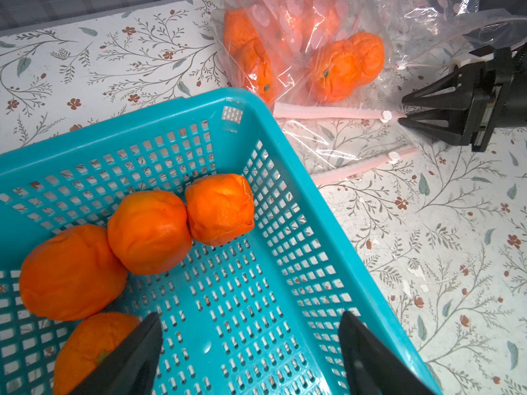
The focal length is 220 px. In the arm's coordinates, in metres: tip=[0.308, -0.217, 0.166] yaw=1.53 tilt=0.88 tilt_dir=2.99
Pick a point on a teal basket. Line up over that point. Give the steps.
Teal basket: at (252, 302)
Where the gripper would land: (231, 308)
Gap right in the image ≈ 0.023 m
Gap up in the image ≈ 0.005 m
Image right, in the arm's axes = (cos(yaw), sin(yaw)) = (cos(1.53), sin(1.53)) = (0.041, 0.999)
Image up, in the arm's axes = (-sin(yaw), cos(yaw)) = (-0.999, 0.041)
Move = gap right × image right + gap up × image up = 0.023 × (0.041, 0.999) + 0.005 × (-0.999, 0.041) = (-0.004, 0.023) m
New position = tip + move = (0.308, -0.217) + (-0.004, 0.023) = (0.304, -0.194) m
Length of the move = √((-0.004)² + 0.023²) = 0.023 m
Lined up before moving (within 0.02 m)? 0.023 ≥ 0.02, so no
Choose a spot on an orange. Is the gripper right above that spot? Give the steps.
Orange: at (72, 277)
Where the gripper would land: (231, 308)
Gap right in the image ≈ -0.120 m
Gap up in the image ≈ 0.022 m
Image right, in the arm's axes = (cos(yaw), sin(yaw)) = (cos(1.53), sin(1.53)) = (0.041, 0.999)
Image up, in the arm's axes = (-sin(yaw), cos(yaw)) = (-0.999, 0.041)
Move = gap right × image right + gap up × image up = -0.120 × (0.041, 0.999) + 0.022 × (-0.999, 0.041) = (-0.027, -0.119) m
New position = tip + move = (0.308, -0.217) + (-0.027, -0.119) = (0.281, -0.336) m
Length of the move = √((-0.027)² + (-0.119)²) = 0.122 m
Lined up (within 0.02 m)? 0.122 ≥ 0.02, so no
